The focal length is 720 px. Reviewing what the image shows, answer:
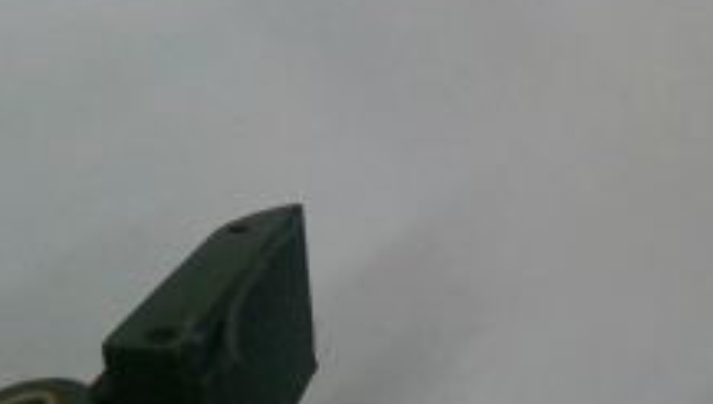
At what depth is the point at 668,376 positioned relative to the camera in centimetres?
16.6

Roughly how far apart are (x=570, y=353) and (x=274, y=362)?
0.099m

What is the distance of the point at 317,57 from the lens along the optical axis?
0.196 m

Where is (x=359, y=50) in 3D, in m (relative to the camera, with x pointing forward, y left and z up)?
(0.201, -0.002, 0.041)

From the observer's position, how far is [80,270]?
0.152 metres

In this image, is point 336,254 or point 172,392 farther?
point 336,254

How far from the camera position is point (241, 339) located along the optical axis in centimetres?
7.9

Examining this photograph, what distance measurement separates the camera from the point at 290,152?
17.8cm

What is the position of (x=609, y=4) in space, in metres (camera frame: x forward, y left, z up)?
(0.238, -0.087, 0.068)

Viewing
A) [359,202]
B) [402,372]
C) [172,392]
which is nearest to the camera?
[172,392]

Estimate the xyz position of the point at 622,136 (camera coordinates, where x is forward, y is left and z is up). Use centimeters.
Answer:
(20.6, -8.0, 2.0)

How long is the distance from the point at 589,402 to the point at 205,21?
13.5cm

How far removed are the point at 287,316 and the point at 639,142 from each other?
0.497 feet

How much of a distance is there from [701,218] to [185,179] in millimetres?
141

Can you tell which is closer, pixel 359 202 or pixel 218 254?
pixel 218 254

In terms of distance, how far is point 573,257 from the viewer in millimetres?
179

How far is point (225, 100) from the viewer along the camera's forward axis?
0.182 metres

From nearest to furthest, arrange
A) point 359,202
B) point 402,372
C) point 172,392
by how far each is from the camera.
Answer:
point 172,392, point 402,372, point 359,202

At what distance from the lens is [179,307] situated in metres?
0.075

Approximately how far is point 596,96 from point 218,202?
11.8 cm

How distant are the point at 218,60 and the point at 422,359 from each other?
90 millimetres

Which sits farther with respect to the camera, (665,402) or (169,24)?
(169,24)

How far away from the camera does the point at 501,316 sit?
16.5 centimetres
